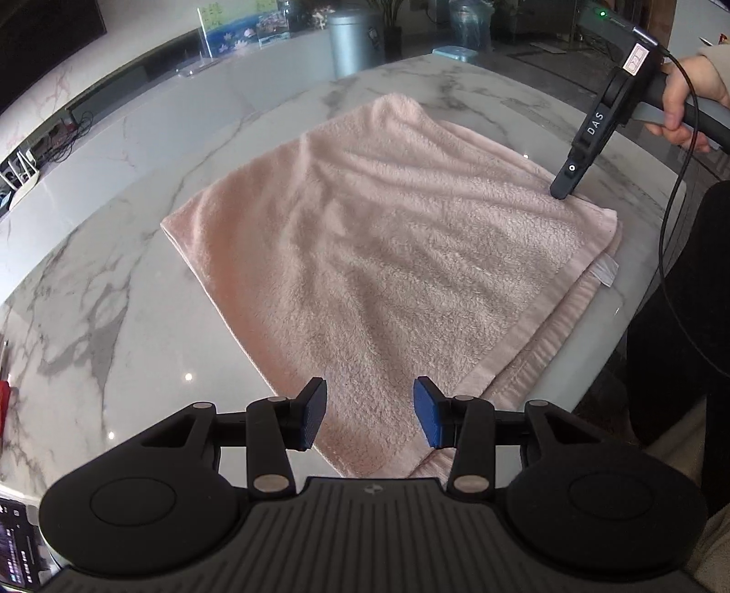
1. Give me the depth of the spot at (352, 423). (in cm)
Its depth is about 20.6 cm.
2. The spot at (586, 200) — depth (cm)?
The camera is 30.2 cm from the spot at (586, 200).
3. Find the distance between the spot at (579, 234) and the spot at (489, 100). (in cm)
approx 29.3 cm
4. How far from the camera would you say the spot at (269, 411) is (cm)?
I'd estimate 9.4 cm.
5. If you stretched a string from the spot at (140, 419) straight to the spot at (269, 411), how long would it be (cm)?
Around 19.8 cm.
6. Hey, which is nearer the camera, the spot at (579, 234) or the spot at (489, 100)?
I'd say the spot at (579, 234).
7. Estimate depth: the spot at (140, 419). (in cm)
It's 21.0 cm away.
